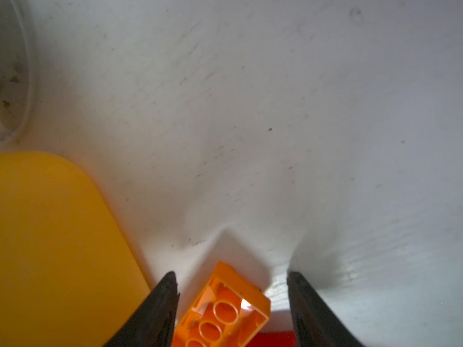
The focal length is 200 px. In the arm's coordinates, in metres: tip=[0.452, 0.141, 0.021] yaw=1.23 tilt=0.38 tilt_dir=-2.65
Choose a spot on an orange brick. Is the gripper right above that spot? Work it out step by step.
Orange brick: at (229, 306)
Going straight down, the gripper lands at: (229, 276)
Offset right in the image: about 0.000 m
Offset up in the image: about -0.016 m
Image right, in the arm's axes = (cos(yaw), sin(yaw)) = (cos(1.23), sin(1.23)) = (0.334, 0.942)
Image up, in the arm's axes = (-sin(yaw), cos(yaw)) = (-0.942, 0.334)
Move = offset right * image right + offset up * image up = 0.000 * (0.334, 0.942) + (-0.016) * (-0.942, 0.334) = (0.015, -0.005) m
Goal = tip + move = (0.452, 0.141) + (0.015, -0.005) = (0.467, 0.136) m
Distance to move = sqrt(0.015^2 + (-0.005)^2) = 0.016 m
Lined up (within 0.02 m)? 0.016 < 0.02, so yes
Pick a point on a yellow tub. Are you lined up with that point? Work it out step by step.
Yellow tub: at (37, 239)
Going straight down, the gripper lands at: (229, 276)
Offset right in the image: about -0.069 m
Offset up in the image: about 0.027 m
Image right, in the arm's axes = (cos(yaw), sin(yaw)) = (cos(1.23), sin(1.23)) = (0.334, 0.942)
Image up, in the arm's axes = (-sin(yaw), cos(yaw)) = (-0.942, 0.334)
Move = offset right * image right + offset up * image up = -0.069 * (0.334, 0.942) + 0.027 * (-0.942, 0.334) = (-0.048, -0.056) m
Goal = tip + move = (0.452, 0.141) + (-0.048, -0.056) = (0.404, 0.085) m
Distance to move = sqrt((-0.048)^2 + (-0.056)^2) = 0.074 m
Lined up (within 0.02 m)? 0.074 >= 0.02, so no
